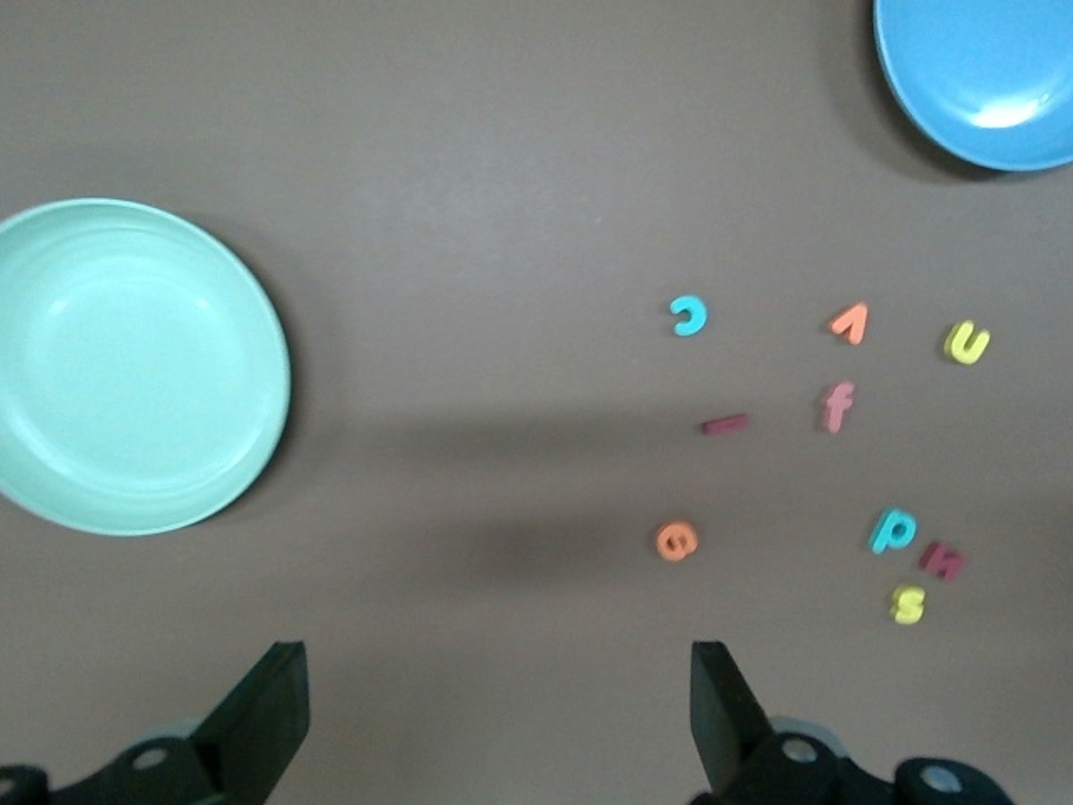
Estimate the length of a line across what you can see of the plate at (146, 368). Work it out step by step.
Actual size ≈ 19.4 cm
Opposite edges: (145, 205), (145, 534)
Size in the image = 534 - 205 = 329 px
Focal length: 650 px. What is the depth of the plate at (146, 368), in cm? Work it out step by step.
Depth = focal length * actual size / size in the image = 650 * 19.4 / 329 = 38.3 cm
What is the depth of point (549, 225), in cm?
40.7
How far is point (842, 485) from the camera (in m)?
0.448
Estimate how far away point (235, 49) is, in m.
0.378
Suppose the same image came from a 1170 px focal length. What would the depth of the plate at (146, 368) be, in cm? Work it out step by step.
Depth = focal length * actual size / size in the image = 1170 * 19.4 / 329 = 69.0 cm
